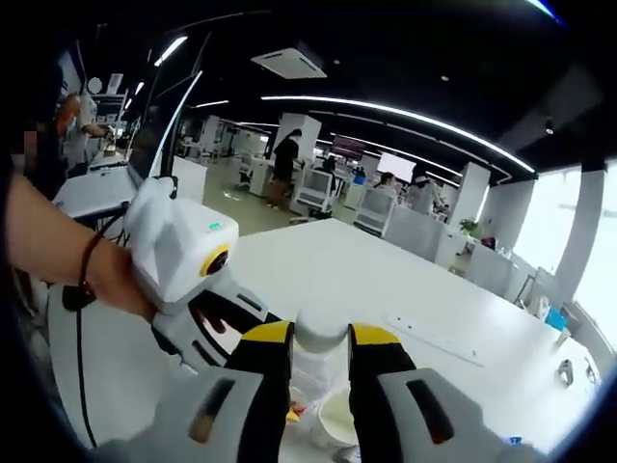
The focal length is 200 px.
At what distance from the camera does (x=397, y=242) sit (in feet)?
4.917

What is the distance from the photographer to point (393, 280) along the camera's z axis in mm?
591

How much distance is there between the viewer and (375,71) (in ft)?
7.803

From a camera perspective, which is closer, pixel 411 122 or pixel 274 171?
pixel 274 171

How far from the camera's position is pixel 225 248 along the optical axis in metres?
0.125

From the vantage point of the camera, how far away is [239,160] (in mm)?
4725

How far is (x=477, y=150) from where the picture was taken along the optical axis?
3455 mm

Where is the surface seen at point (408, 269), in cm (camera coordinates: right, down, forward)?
(33.9, 13.1, 70.0)

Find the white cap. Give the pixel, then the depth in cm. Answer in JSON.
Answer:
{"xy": [320, 333], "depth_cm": 10.7}

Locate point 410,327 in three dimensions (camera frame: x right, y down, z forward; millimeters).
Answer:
(207, 208, 386)

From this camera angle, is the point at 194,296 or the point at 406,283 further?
the point at 406,283

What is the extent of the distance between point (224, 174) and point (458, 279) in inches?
204.20

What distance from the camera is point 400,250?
903 mm

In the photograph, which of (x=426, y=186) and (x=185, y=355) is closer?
(x=185, y=355)

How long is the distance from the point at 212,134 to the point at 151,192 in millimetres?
5938

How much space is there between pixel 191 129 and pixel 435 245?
609.5cm

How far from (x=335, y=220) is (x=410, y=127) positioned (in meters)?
4.616

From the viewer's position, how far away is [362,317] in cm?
38.8
